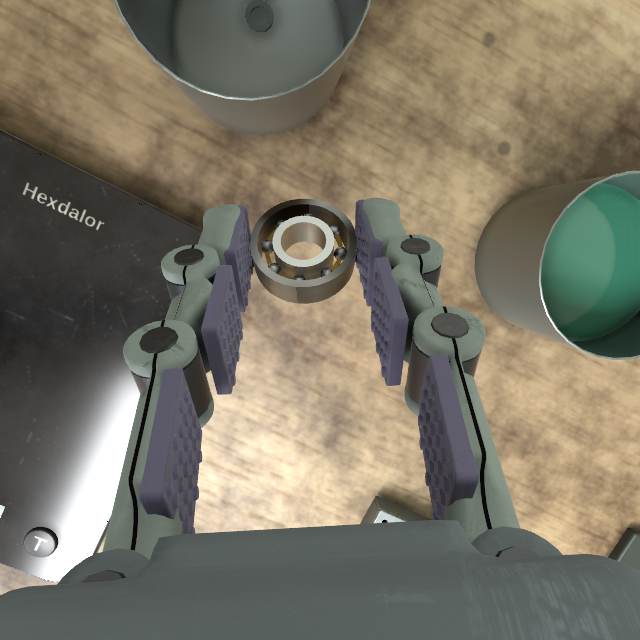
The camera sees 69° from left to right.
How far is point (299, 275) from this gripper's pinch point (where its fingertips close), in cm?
1.1

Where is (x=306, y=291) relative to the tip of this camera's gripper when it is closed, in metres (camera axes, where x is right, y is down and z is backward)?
(0.001, 0.008, -0.007)

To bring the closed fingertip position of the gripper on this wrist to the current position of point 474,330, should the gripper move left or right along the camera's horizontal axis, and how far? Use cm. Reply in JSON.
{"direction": "right", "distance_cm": 3.7}

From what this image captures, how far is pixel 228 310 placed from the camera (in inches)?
4.32

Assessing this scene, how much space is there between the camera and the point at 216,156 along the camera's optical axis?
244 millimetres

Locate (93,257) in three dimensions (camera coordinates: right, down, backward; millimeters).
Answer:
(-114, -31, -232)

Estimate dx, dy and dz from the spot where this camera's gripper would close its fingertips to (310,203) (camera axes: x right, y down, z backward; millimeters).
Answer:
(2, -23, -18)

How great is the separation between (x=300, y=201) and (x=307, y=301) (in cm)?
3.5

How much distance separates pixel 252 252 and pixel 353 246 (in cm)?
3.3

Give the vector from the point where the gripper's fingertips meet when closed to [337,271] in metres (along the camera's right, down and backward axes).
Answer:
(0.010, 0.002, -0.007)

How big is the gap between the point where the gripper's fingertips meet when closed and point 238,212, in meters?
0.025

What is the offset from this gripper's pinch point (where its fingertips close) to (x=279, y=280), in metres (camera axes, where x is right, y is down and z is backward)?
(-0.008, 0.005, -0.005)

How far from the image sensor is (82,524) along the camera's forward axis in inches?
10.13

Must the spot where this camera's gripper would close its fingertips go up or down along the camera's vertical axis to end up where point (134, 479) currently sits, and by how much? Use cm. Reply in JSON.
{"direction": "down", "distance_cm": 4.2}

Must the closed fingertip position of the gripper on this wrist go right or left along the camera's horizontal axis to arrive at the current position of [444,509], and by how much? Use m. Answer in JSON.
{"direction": "right", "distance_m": 0.026}

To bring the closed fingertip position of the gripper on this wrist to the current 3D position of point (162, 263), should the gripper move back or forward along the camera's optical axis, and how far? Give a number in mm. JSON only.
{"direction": "back", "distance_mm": 20}

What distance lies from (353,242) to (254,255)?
3.2 cm

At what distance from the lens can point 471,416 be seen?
0.080m

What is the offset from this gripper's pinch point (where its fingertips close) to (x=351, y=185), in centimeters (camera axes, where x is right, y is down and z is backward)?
(2.2, -5.6, -11.1)

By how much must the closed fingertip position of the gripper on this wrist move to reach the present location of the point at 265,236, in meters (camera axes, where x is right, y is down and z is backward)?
(-0.014, -0.012, -0.021)
